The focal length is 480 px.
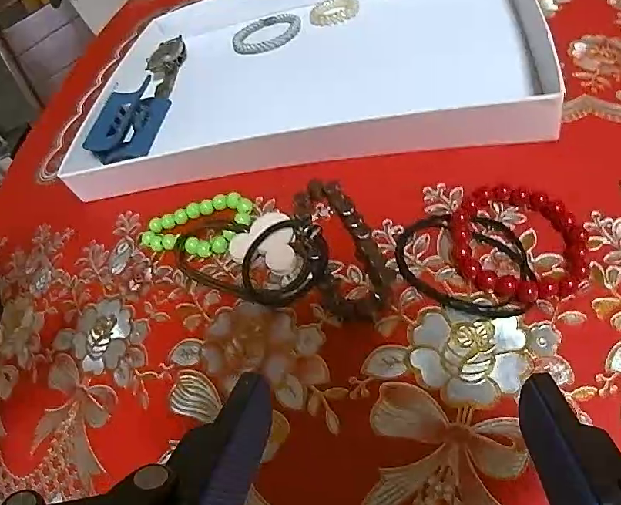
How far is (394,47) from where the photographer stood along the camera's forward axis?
1.025ft

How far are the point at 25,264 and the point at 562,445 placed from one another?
0.380 metres

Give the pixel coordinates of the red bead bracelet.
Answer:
(518, 245)

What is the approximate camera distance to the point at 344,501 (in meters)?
0.173

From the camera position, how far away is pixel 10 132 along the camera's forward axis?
202.7 centimetres

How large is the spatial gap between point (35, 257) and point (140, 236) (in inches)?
4.61

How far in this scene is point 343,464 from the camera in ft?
0.593

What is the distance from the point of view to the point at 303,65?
0.332 m

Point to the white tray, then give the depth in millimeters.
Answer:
[538, 75], 257 millimeters

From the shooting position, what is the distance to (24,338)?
0.291 m

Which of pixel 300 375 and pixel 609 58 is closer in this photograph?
pixel 300 375

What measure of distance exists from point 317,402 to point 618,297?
140 mm

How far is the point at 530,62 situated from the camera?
0.265 m

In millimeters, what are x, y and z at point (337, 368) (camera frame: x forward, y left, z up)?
(205, -11, -51)

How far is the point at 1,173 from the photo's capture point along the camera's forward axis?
2.019 meters

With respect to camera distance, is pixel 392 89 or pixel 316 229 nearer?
pixel 316 229

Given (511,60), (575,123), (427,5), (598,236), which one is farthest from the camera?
(427,5)

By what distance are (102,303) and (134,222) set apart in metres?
0.059

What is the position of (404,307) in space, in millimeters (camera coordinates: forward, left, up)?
(209, -42, -25)
